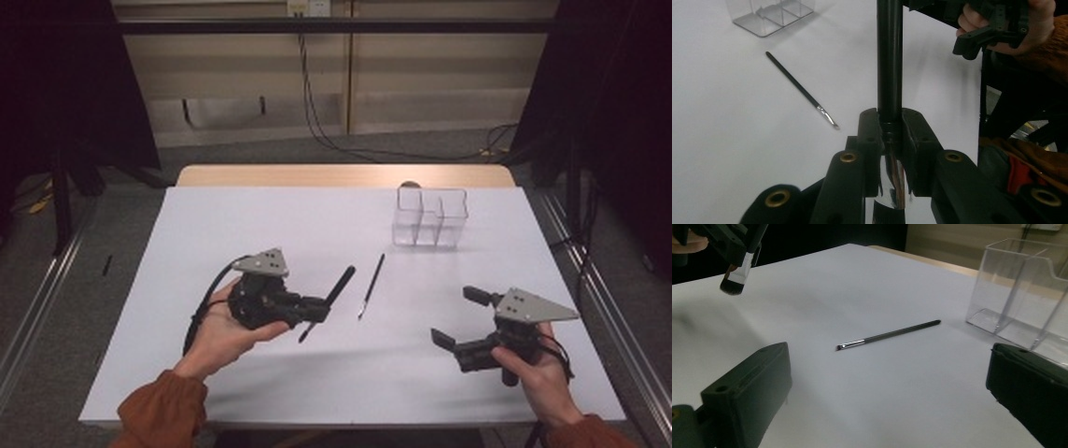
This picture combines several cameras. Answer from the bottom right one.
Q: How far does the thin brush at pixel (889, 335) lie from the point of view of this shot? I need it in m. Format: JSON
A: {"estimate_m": 0.264}
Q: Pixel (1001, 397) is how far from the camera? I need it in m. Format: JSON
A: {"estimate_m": 0.080}
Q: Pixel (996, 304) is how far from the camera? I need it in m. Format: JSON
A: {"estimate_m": 0.240}
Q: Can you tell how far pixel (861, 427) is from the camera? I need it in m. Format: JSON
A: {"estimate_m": 0.172}
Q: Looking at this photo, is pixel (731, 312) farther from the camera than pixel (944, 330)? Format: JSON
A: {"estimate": true}
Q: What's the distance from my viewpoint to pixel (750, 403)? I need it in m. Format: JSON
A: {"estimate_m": 0.060}
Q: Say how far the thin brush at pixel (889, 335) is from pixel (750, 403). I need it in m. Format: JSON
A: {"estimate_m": 0.214}
